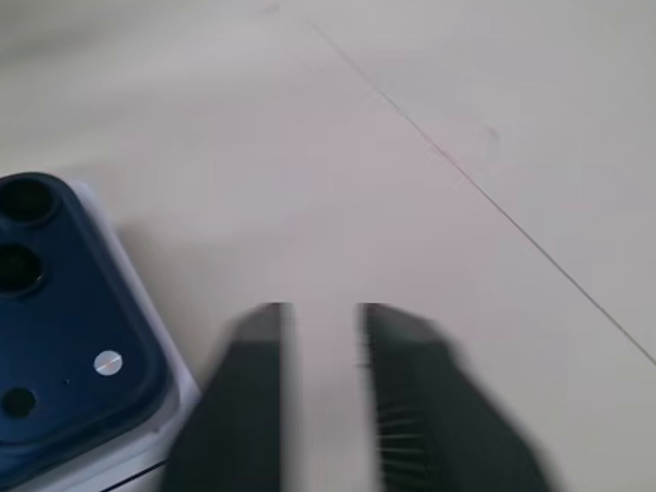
The distance from the camera to the spot at column 536, row 239 comes out to 9.1 in.
From the camera's viewpoint, the farther of the spot at column 487, row 108 and the spot at column 8, row 245 is the spot at column 487, row 108.
Of the spot at column 90, row 369 and the spot at column 281, row 318, the camera is closer to the spot at column 281, row 318.
In camera coordinates, the spot at column 134, row 449 has a depth of 4.9 in.
Along the camera's viewing axis, the spot at column 122, row 405 is 4.8 in out.
distance from the spot at column 487, row 108 to the spot at column 536, row 239 is roughly 3.0 in
